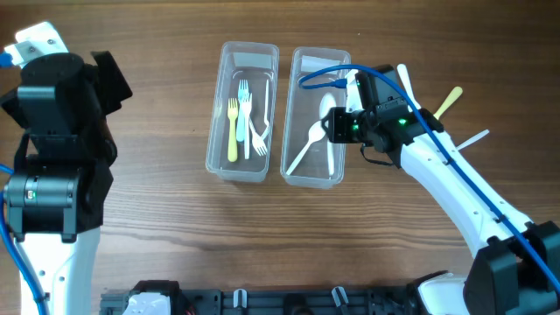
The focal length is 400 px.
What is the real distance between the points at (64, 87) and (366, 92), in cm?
43.0
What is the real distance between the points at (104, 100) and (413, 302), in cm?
59.4
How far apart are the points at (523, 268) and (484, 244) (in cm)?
7.8
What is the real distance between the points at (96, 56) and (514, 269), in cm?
54.3
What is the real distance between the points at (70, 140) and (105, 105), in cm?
14.3
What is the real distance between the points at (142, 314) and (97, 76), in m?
0.36
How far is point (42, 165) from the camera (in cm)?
38.7
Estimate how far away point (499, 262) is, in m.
0.41
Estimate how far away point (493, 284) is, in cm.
41.2
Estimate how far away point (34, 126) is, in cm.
37.9
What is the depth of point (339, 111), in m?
0.72
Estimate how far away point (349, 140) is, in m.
0.74
